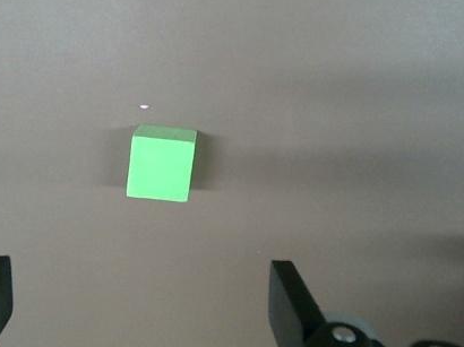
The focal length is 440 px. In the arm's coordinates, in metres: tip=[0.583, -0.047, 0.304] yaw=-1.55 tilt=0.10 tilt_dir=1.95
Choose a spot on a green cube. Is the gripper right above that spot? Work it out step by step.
Green cube: at (161, 150)
Going straight down, the gripper lands at: (183, 150)
Gap right in the image ≈ -0.021 m
Gap up in the image ≈ -0.001 m
Image right, in the arm's axes = (cos(yaw), sin(yaw)) = (cos(-1.55), sin(-1.55)) = (0.021, -1.000)
Image up, in the arm's axes = (-sin(yaw), cos(yaw)) = (1.000, 0.021)
Move = gap right · image right + gap up · image up = -0.021 · (0.021, -1.000) + (-0.001) · (1.000, 0.021) = (-0.001, 0.021) m
Target = tip + move = (0.583, -0.047) + (-0.001, 0.021) = (0.582, -0.026) m
Distance to move = √((-0.001)² + 0.021²) = 0.021 m
Lined up (within 0.02 m)? 0.021 ≥ 0.02, so no
